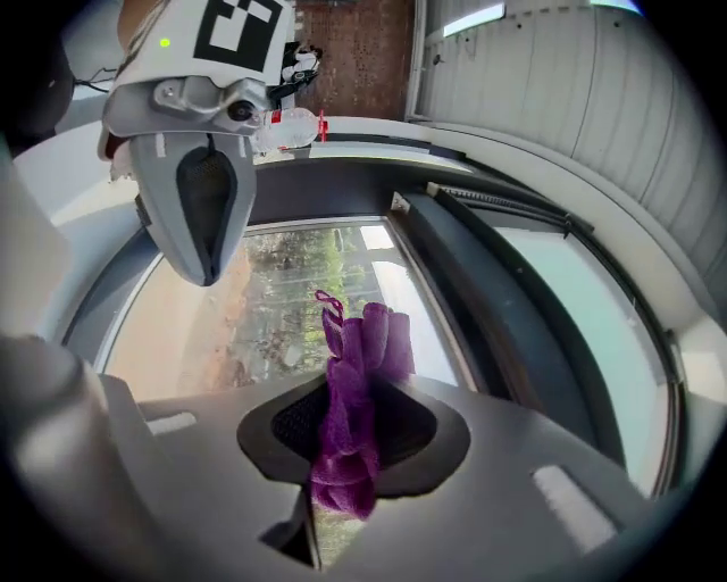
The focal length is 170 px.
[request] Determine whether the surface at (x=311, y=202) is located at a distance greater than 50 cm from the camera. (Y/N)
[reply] N.
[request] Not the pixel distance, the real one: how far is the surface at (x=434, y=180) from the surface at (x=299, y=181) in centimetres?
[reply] About 28.0 cm.
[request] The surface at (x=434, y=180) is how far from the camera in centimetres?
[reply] About 32.5 cm.
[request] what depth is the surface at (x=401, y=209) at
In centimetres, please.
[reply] About 36.5 cm.
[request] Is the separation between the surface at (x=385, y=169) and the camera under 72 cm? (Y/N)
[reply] Y.
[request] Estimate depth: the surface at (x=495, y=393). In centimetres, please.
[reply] About 13.6 cm.
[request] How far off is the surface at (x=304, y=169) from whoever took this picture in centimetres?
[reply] About 27.6 cm.
